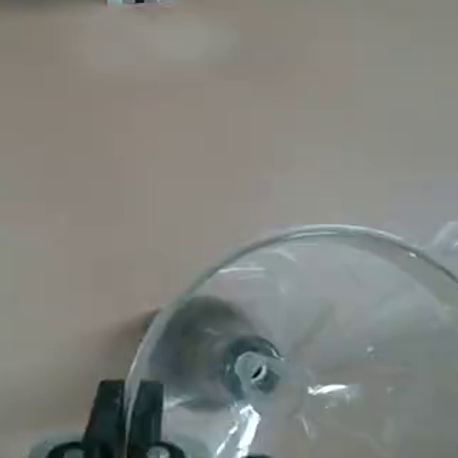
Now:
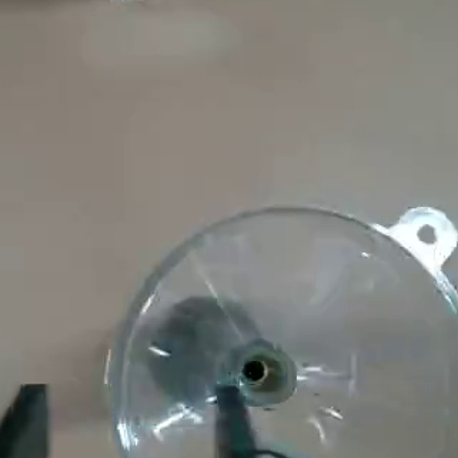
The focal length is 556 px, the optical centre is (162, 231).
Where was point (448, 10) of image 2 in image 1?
[441, 16]
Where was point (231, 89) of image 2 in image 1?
[228, 92]
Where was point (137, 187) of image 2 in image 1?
[135, 189]
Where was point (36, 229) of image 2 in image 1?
[34, 230]
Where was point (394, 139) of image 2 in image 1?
[388, 142]
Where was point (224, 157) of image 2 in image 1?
[220, 160]
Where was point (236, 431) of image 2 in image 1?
on the gripper
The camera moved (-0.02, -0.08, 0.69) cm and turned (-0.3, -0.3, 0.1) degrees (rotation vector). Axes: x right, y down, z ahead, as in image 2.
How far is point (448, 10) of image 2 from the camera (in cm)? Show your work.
Same point in image 1: (441, 16)
Lens distortion: small
With the camera's turn undone = (441, 16) rotated by (0.3, 0.3, -0.1) degrees = (445, 12)
Shift in x = 445 - 448 = -3 px, too small to triangulate
Depth: about 60.6 cm
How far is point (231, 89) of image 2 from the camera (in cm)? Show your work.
Same point in image 1: (228, 92)
Lens distortion: small
With the camera's turn undone = (228, 92) rotated by (0.3, 0.3, -0.1) degrees = (231, 89)
Shift in x = 231 - 231 = 0 px, too small to triangulate
Depth: about 57.7 cm
